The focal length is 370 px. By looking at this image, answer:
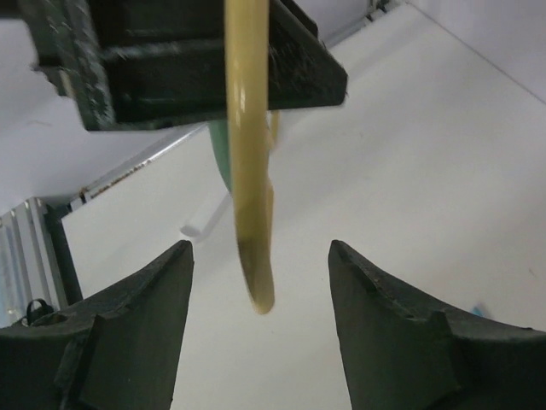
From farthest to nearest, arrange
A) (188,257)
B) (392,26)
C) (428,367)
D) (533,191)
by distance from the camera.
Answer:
(392,26), (533,191), (188,257), (428,367)

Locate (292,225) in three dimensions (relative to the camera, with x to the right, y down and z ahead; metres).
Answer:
(0.026, 0.028, 0.515)

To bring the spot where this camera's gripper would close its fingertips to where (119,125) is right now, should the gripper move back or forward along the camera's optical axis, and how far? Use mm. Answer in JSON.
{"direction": "back", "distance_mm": 34}

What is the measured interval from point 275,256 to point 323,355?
0.457 feet

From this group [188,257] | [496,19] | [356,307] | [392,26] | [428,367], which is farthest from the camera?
[392,26]

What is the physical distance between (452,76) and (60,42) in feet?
1.891

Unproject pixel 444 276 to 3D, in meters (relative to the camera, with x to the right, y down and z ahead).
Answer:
(0.205, 0.085, 0.443)

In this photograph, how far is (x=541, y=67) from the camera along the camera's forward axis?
1.561 ft

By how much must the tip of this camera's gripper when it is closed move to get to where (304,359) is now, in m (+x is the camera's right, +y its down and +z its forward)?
(0.042, 0.168, 0.292)

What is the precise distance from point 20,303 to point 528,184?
0.744 metres

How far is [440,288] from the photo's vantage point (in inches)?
17.26

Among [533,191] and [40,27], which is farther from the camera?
[533,191]

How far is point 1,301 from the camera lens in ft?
1.884

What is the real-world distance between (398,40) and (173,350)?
0.626 metres

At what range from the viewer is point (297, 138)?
22.51 inches

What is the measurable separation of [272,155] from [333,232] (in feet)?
0.521

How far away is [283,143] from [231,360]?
321mm

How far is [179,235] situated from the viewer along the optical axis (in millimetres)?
551

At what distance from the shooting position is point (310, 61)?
0.401ft

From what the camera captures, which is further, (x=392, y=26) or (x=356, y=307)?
(x=392, y=26)

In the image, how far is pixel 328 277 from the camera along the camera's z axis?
0.475m

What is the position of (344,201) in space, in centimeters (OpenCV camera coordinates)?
(9.8, -0.5, 51.2)

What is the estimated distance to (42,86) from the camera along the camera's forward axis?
51.4cm

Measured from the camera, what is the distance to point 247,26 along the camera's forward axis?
9.7cm

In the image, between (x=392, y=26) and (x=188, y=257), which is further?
(x=392, y=26)

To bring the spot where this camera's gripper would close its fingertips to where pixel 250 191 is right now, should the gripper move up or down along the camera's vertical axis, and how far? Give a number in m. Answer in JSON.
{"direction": "up", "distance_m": 0.021}

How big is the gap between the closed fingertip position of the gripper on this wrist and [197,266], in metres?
0.395
